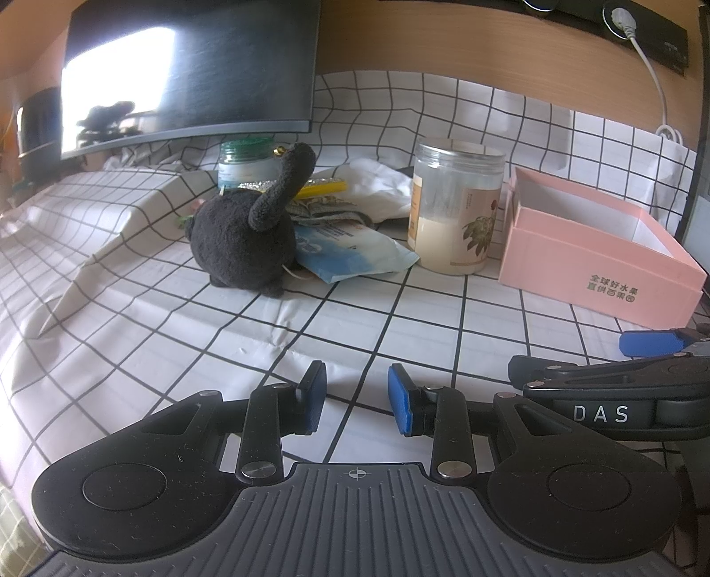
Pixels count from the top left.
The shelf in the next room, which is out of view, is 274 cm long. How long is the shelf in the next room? The shelf in the next room is 274 cm long.
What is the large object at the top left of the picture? a monitor
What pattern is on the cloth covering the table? black grid lines on white
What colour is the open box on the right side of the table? The open box is pink.
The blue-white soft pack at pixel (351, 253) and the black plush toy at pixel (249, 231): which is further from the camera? The blue-white soft pack.
